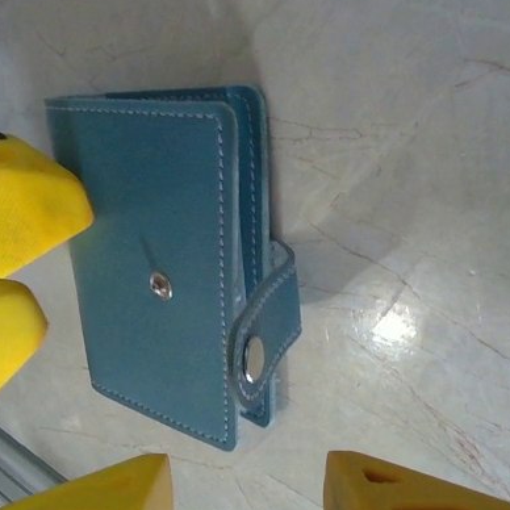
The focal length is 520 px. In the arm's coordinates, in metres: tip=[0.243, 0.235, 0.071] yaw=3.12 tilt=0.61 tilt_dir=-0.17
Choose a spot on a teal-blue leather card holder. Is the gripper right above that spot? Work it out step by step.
Teal-blue leather card holder: at (187, 284)
Where the gripper would land: (374, 346)
Offset right in the picture ≈ -0.048 m
Offset up in the picture ≈ 0.014 m
Picture right, in the arm's axes = (cos(yaw), sin(yaw)) = (cos(3.12), sin(3.12)) = (-1.000, 0.022)
Picture up, in the arm's axes = (-sin(yaw), cos(yaw)) = (-0.022, -1.000)
Move = offset right × picture right + offset up × picture up = -0.048 × (-1.000, 0.022) + 0.014 × (-0.022, -1.000) = (0.048, -0.015) m
Goal = tip + move = (0.243, 0.235) + (0.048, -0.015) = (0.291, 0.220) m
Distance to move = √(0.048² + (-0.015)²) = 0.050 m
Lined up (within 0.02 m)? 0.050 ≥ 0.02, so no
